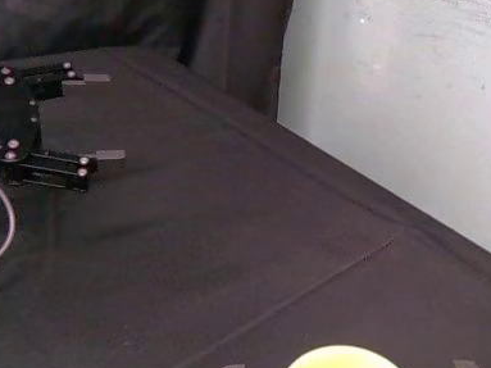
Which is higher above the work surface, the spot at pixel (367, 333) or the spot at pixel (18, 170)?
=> the spot at pixel (18, 170)
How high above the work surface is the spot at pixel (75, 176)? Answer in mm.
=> 95 mm
